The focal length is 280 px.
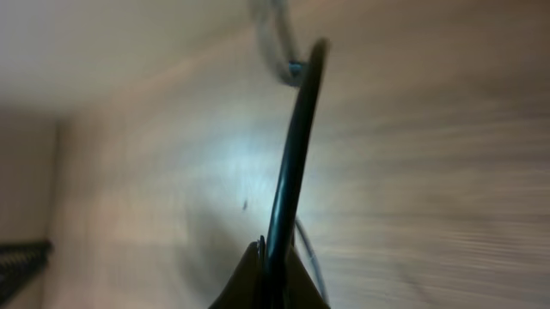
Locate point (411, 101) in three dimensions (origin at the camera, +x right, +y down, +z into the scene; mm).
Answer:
(164, -62, 327)

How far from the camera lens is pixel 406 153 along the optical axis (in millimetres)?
324

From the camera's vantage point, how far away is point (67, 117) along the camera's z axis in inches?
34.34

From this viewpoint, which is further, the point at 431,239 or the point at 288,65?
the point at 288,65

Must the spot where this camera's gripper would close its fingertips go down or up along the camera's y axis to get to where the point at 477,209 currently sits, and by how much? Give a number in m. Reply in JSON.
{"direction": "down", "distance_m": 0.022}

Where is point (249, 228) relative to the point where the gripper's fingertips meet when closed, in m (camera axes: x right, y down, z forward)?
(-0.035, 0.082, 0.339)

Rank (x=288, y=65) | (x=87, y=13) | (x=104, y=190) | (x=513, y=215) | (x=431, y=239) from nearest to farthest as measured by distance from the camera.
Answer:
(x=513, y=215) < (x=431, y=239) < (x=288, y=65) < (x=87, y=13) < (x=104, y=190)

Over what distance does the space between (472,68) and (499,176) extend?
11.8cm

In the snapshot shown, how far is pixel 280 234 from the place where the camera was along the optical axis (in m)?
0.08

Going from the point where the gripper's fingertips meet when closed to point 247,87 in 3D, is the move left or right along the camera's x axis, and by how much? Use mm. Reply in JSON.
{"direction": "left", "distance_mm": 41}

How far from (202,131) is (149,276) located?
31.2cm

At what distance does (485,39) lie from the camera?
0.29 metres

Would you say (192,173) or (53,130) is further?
(53,130)

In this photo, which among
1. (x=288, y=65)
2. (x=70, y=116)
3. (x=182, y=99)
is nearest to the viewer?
(x=288, y=65)

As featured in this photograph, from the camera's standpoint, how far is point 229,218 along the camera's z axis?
46.0 centimetres

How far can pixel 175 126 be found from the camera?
564mm

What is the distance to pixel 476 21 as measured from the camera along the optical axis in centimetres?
30.0

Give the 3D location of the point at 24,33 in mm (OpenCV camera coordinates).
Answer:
(-450, -218, 503)

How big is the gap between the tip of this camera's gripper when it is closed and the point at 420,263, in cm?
27.8

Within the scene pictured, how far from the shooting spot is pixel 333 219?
14.29 inches

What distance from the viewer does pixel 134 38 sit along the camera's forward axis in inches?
20.78

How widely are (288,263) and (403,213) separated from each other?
0.29m

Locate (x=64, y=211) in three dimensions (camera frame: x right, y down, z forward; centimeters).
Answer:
(-60.7, 16.9, 80.5)

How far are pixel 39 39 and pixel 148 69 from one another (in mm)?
196

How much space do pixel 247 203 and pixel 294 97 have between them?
0.592ft

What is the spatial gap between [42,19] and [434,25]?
60.0 cm

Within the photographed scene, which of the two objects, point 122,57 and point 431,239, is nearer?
point 431,239
